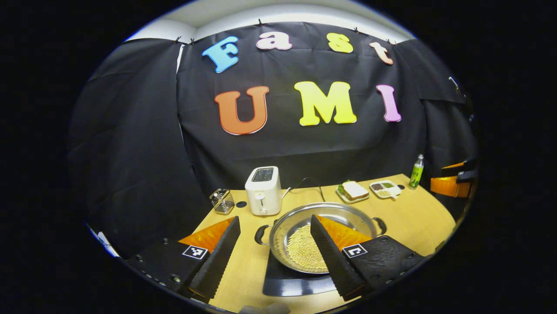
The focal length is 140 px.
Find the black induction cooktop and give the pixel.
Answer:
(286, 283)

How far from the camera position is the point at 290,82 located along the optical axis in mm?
654

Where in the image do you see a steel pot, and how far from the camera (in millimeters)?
[281,226], 324 millimeters

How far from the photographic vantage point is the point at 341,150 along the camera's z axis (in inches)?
27.99

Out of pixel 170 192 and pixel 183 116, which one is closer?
pixel 170 192

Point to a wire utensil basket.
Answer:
(222, 200)

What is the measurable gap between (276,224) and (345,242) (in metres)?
0.274

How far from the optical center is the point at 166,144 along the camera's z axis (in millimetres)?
579

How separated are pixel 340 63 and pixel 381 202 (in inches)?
35.56

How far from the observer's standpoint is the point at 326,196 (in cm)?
59.6

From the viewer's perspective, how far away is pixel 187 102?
64.1 centimetres

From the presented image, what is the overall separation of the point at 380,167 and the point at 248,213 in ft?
2.763

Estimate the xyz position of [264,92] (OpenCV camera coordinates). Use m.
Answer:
(-0.073, -0.406, 0.665)

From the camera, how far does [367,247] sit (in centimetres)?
6.0

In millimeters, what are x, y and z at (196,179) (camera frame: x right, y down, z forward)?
(-511, 148, 758)

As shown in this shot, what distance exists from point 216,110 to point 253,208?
599 millimetres

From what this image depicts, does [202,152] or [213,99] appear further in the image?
[202,152]

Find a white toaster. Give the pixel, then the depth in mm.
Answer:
(263, 190), 468 mm

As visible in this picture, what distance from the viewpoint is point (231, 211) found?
537mm

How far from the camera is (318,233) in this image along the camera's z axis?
113 millimetres
